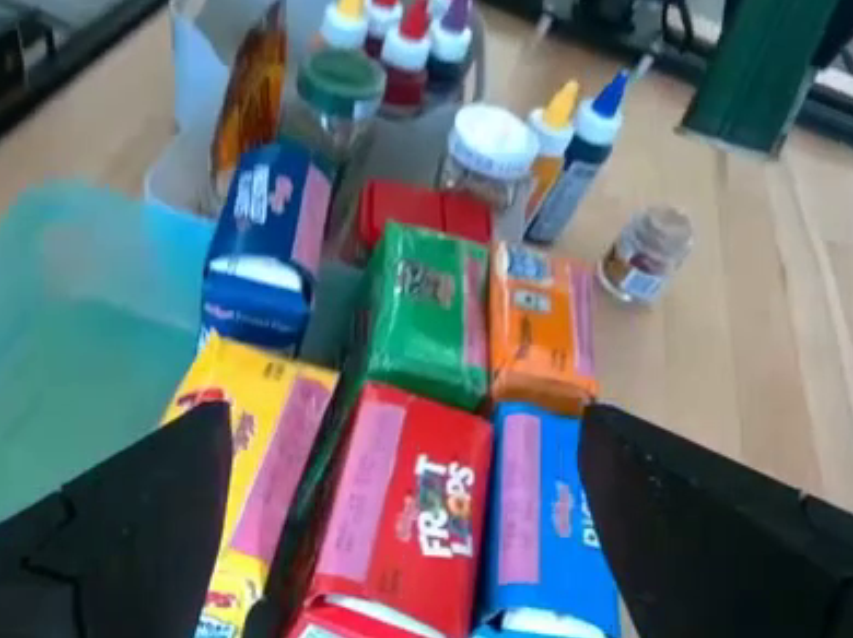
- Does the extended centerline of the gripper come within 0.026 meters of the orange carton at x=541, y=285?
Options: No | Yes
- No
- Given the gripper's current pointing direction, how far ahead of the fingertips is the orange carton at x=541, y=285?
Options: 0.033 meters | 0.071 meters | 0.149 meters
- 0.149 meters
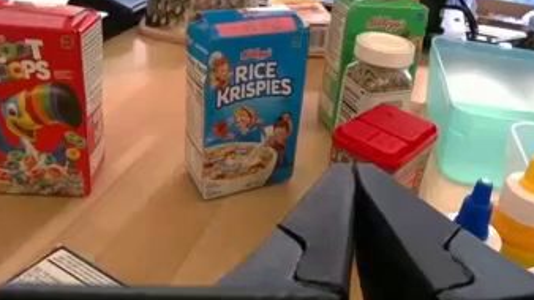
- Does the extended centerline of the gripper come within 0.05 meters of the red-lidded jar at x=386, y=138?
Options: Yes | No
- No
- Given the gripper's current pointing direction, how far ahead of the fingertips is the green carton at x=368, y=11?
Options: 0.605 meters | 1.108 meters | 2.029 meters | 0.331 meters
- 0.331 meters
